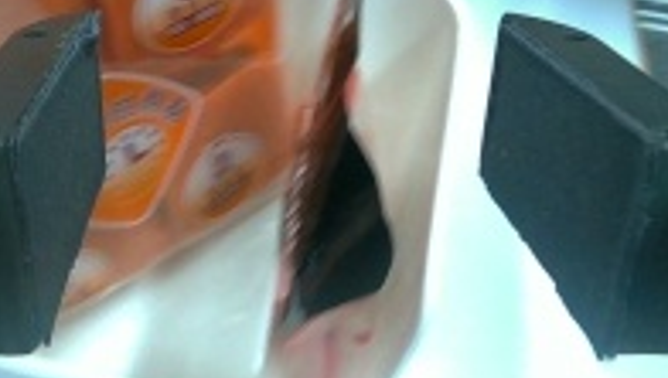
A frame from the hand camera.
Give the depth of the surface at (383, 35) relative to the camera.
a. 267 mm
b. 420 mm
a
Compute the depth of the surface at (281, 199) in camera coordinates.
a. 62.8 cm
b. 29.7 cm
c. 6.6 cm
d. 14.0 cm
b
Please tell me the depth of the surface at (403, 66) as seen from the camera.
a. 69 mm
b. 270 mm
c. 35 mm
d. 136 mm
b
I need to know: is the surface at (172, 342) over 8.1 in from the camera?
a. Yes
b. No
a
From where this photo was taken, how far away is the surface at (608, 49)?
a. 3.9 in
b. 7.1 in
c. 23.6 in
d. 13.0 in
a
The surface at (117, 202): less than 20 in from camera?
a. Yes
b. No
a
